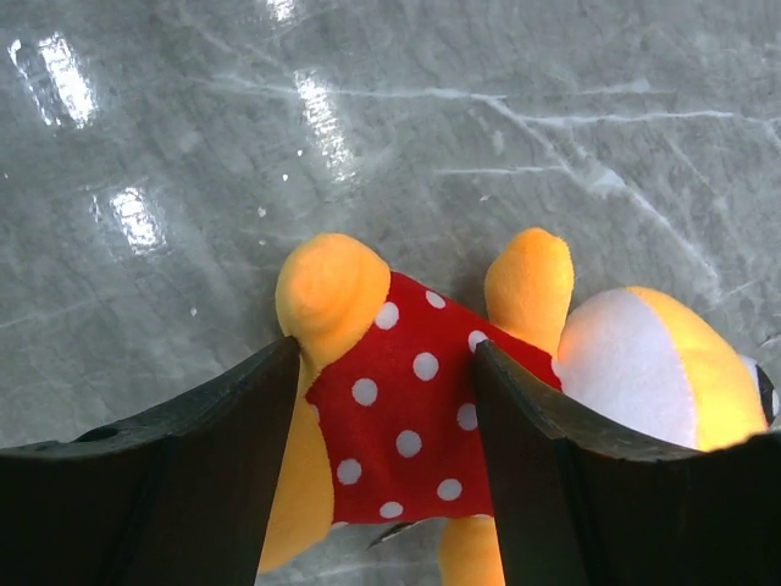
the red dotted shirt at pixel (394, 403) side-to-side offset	0.4 centimetres right
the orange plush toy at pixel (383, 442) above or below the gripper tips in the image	below
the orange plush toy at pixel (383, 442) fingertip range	2.8 centimetres
